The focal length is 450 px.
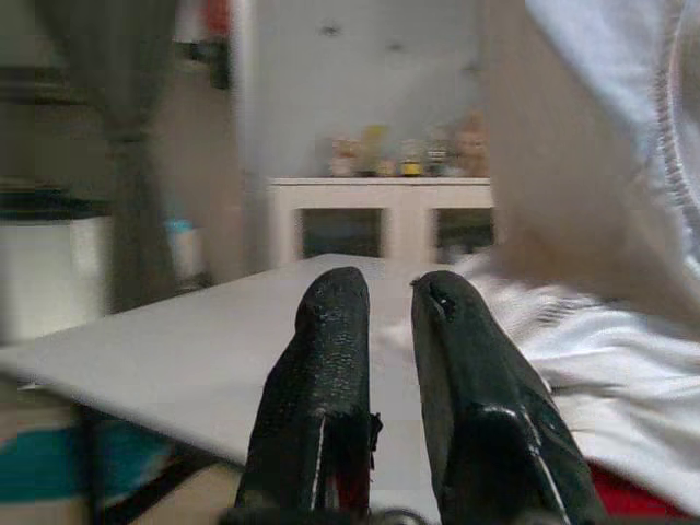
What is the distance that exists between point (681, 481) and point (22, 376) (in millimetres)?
583

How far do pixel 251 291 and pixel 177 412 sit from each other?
43.0 centimetres

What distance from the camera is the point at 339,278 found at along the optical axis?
8.8cm

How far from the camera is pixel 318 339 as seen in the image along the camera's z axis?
68 mm

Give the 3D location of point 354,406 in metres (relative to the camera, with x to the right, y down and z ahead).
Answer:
(0.000, 0.019, 0.059)

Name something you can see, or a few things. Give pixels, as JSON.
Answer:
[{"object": "white cabinet", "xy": [383, 219]}]

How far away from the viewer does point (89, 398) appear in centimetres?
42.7

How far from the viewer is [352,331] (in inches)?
2.78

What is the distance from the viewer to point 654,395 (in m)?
0.222

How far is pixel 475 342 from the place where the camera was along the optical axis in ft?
0.218

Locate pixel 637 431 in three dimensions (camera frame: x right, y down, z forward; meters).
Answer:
(0.144, 0.086, 0.223)

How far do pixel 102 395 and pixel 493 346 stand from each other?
472 millimetres

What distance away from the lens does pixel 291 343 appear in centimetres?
7.5

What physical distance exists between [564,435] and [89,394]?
0.490m

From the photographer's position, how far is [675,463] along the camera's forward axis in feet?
0.700
